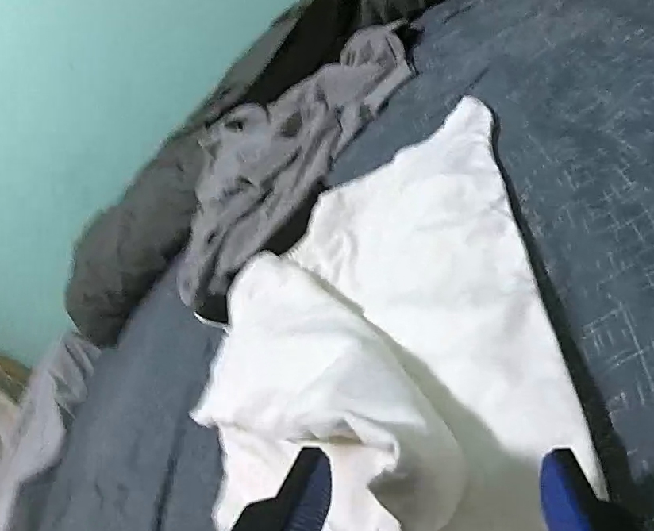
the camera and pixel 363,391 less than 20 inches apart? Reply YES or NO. YES
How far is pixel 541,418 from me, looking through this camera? about 15 centimeters
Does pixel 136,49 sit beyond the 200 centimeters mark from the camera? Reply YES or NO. NO
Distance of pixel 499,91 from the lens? about 36 centimeters
